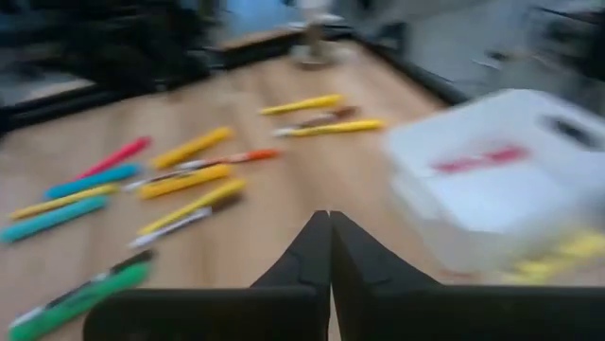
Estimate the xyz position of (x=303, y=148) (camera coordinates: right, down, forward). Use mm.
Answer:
(6, -35, 439)

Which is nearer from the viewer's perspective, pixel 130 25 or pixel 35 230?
pixel 35 230

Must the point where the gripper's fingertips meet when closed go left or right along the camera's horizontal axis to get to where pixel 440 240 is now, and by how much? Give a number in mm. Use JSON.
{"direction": "right", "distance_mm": 113}

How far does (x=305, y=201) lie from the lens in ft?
1.209

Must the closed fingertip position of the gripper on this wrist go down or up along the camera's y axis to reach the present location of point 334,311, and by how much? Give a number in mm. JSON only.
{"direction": "down", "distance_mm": 104}

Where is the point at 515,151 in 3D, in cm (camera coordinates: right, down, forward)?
(26.2, -2.7, 37.0)

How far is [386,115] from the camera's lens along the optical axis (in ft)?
1.553

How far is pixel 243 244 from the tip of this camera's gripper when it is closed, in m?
0.243

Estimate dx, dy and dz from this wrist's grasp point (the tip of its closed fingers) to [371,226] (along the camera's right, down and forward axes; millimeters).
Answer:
(66, 39, 222)

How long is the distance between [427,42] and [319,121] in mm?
2700

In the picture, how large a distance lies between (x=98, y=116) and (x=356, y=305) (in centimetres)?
65.7

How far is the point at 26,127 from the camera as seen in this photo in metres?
0.579

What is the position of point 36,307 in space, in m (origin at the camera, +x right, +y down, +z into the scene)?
(-0.265, 0.135, 0.307)

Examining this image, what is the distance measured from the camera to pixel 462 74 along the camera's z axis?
2236 millimetres

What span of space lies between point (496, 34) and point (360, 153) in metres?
2.994

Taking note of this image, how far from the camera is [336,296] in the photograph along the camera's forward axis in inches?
3.49

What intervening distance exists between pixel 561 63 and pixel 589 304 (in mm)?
2891

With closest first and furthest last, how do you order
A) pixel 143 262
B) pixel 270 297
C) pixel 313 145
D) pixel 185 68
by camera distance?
pixel 270 297
pixel 143 262
pixel 313 145
pixel 185 68

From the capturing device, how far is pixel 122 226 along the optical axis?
371mm

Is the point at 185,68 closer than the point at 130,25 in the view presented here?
No

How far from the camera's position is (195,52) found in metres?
0.615

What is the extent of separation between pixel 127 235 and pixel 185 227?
0.071m

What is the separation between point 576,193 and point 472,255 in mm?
176

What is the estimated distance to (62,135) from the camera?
0.541 metres

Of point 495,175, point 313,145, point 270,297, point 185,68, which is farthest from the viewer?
point 185,68

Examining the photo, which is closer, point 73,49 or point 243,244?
point 243,244

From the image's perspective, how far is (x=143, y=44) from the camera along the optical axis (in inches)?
22.46
